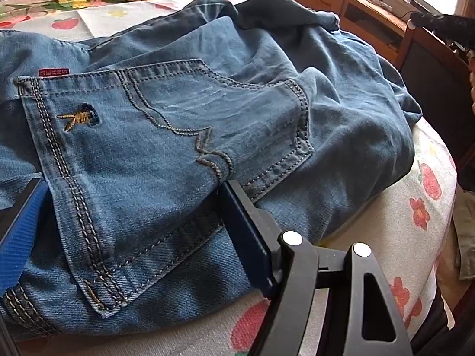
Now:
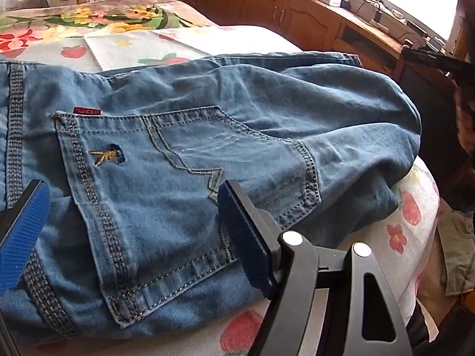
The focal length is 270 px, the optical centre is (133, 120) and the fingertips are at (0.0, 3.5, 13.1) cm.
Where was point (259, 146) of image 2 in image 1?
[249, 97]
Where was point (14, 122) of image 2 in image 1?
out of view
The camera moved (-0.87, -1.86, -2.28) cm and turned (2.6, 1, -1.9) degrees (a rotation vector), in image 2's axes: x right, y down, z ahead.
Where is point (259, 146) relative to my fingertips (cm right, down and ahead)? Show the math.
Same point in image 1: (249, 97)
Lens distortion: too large to triangulate
Estimated depth ≈ 18.0 cm
Right of the camera ≈ 9.1 cm
Down from the camera ≈ 1.9 cm
Offset = (right, down, depth) - fingertips = (9.1, 1.9, 18.0) - (0.0, 3.5, 13.1) = (9.1, -1.6, 4.9) cm
Would closing now pinch that exact spot? no
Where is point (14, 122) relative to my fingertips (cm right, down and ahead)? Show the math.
Same point in image 1: out of view, so can't triangulate
Estimated depth ≈ 17.2 cm
Right of the camera ≈ -8.2 cm
Down from the camera ≈ 0.2 cm
Offset = (right, down, depth) - fingertips = (-8.2, 0.2, 17.2) - (0.0, 3.5, 13.1) = (-8.2, -3.3, 4.1) cm
Would closing now pinch that exact spot? no
